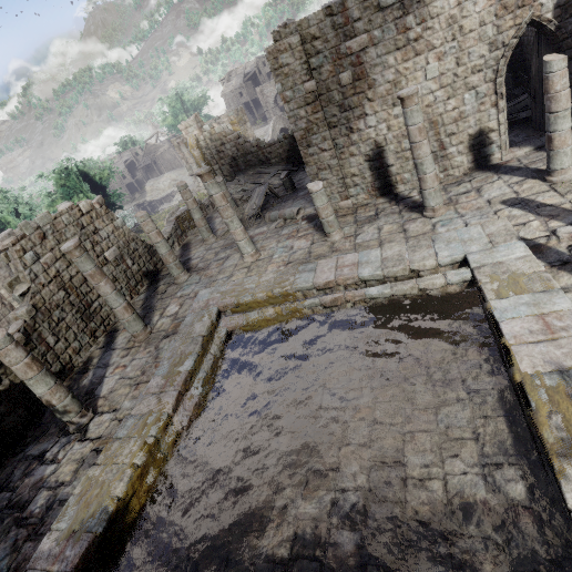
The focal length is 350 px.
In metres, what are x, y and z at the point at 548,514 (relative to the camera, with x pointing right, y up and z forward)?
(3.42, -2.98, 4.79)

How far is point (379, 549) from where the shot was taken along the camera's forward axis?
519 centimetres

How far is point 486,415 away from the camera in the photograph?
20.0 feet

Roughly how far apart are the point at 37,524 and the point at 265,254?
399 inches

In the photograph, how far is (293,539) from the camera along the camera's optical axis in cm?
574

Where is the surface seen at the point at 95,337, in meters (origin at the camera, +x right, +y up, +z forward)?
(-7.42, -1.98, 13.88)

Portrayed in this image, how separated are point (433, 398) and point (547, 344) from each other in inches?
81.9

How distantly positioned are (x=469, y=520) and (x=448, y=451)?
0.98m

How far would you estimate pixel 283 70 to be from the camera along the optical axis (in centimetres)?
1205

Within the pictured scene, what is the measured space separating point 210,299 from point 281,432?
6.00m

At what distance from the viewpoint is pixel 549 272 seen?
25.2 feet

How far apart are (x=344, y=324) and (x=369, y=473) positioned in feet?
12.9

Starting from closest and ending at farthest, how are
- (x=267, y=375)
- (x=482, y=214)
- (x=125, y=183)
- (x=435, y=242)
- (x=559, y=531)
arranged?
(x=559, y=531), (x=267, y=375), (x=435, y=242), (x=482, y=214), (x=125, y=183)

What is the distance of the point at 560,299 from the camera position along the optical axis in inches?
258

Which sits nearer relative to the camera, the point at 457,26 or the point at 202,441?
the point at 202,441

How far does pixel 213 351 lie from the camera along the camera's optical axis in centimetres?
1078

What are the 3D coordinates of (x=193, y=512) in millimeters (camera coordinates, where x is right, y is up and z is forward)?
(-1752, -4265, 6881)

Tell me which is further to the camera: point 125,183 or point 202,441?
point 125,183

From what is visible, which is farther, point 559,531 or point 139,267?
point 139,267

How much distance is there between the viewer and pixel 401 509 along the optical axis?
18.0ft

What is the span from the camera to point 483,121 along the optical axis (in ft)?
40.2

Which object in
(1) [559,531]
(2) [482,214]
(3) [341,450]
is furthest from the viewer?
(2) [482,214]

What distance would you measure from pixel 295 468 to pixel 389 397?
2.24 m
